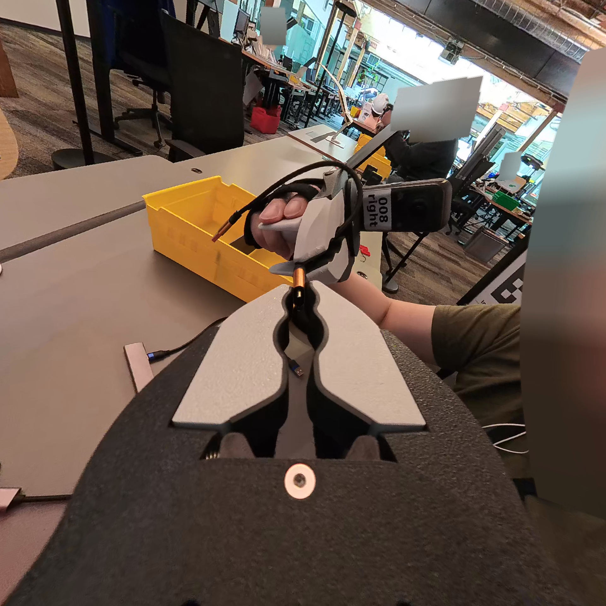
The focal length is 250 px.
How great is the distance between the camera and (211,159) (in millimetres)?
951

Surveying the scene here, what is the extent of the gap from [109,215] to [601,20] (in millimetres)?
6640

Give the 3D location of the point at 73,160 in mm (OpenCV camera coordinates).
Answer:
(-1469, -913, 1625)

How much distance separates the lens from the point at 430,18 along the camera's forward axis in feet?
14.071

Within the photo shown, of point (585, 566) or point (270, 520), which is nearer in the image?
point (270, 520)

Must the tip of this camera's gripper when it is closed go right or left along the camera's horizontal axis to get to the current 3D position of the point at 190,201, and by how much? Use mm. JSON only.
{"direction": "left", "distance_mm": 223}

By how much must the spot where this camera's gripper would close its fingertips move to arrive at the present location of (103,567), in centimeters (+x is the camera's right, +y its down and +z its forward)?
(-3.0, 4.9, -10.5)

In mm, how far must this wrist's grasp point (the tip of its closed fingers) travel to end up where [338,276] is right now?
62

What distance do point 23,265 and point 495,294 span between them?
982 mm

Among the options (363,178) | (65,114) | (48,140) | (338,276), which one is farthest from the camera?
(65,114)

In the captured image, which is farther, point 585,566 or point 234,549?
point 585,566

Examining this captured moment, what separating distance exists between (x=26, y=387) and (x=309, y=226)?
339 mm

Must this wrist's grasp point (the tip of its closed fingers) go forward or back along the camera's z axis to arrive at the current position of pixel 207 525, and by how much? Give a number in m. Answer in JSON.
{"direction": "back", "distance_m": 0.101}

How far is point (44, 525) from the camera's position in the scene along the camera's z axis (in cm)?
20.9

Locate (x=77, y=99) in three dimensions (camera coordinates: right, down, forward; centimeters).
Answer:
(-127.4, -114.9, 143.6)

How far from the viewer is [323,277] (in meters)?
0.175

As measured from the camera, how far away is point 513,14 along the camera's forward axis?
3.848 meters

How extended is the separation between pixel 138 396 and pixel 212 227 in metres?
0.589

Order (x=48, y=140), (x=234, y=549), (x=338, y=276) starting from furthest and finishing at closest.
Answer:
(x=48, y=140) > (x=338, y=276) > (x=234, y=549)

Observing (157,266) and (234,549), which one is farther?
(157,266)

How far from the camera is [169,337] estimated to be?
1.199 feet

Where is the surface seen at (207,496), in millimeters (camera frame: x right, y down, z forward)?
(-18, 36, 47)

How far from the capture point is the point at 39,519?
0.210 m

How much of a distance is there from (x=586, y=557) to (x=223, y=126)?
1.743 meters

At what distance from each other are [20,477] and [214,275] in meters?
0.319

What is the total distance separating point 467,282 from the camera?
10.074ft

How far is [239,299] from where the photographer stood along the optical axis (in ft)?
1.541
